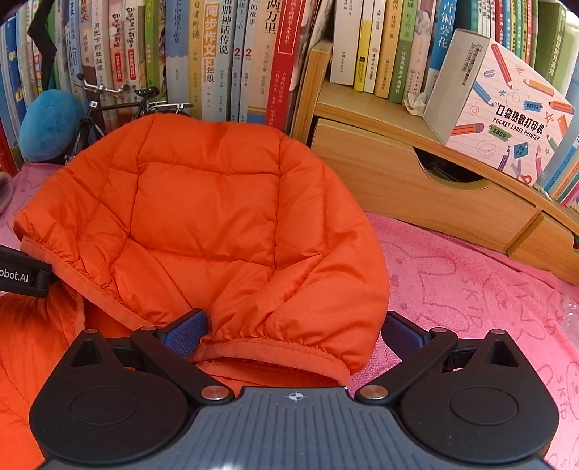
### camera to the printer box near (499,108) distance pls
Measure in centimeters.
13.4 centimeters

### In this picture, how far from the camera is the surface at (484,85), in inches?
4.9 inches

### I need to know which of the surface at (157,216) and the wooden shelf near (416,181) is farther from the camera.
The wooden shelf near (416,181)

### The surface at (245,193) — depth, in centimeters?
16.1 centimeters

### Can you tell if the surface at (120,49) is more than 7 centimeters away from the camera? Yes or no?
Yes

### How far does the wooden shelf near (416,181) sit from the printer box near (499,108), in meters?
0.092 meters

